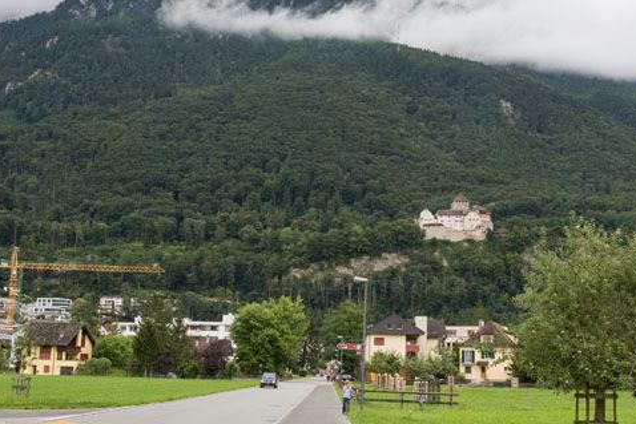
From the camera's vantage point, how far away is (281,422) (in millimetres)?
32654

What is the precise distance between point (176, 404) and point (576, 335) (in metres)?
22.8

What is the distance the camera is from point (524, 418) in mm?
38437

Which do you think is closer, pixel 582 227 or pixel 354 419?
pixel 582 227

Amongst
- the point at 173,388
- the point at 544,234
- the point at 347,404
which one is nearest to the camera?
the point at 544,234

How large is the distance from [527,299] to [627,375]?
157 inches

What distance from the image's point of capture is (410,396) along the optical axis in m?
59.8

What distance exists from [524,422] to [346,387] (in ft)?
27.7

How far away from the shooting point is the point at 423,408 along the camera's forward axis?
148 ft

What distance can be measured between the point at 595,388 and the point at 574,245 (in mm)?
4423

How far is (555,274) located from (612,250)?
197cm

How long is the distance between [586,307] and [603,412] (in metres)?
3.48

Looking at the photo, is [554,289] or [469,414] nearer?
[554,289]

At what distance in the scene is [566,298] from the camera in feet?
85.3

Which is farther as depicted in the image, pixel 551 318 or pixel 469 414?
pixel 469 414

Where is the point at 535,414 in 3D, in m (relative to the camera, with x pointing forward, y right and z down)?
(42.09, 10.39, 9.65)

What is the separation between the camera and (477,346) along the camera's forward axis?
29494 mm

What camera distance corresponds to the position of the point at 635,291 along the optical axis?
84.8 ft

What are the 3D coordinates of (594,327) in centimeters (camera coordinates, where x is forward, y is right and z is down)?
(2530, 793, 332)

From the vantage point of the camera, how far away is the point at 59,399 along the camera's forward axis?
41.6 m

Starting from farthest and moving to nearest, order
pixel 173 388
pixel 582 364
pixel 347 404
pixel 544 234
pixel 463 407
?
pixel 173 388 → pixel 463 407 → pixel 347 404 → pixel 544 234 → pixel 582 364

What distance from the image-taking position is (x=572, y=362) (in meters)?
25.3

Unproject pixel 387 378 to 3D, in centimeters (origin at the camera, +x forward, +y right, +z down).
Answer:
(7670, 609, 1450)
